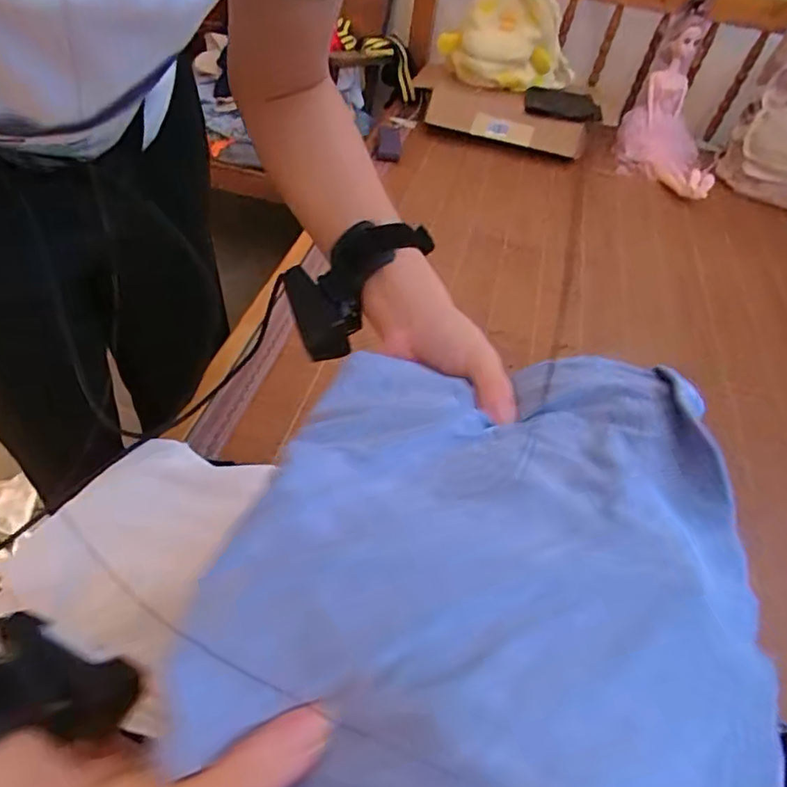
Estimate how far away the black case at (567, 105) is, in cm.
126.6
